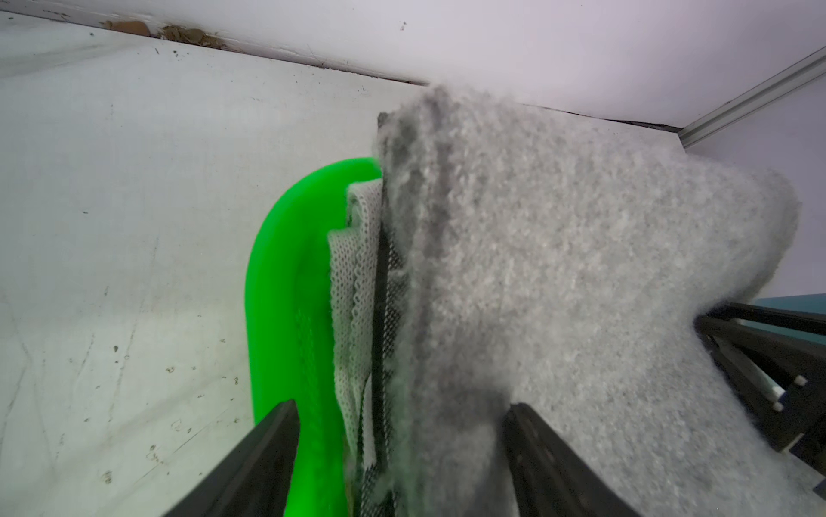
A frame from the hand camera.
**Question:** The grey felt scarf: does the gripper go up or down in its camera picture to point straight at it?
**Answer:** Up.

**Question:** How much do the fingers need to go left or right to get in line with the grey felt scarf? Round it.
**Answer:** Right: 2 in.

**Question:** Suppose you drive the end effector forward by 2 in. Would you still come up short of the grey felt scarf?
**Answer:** No.

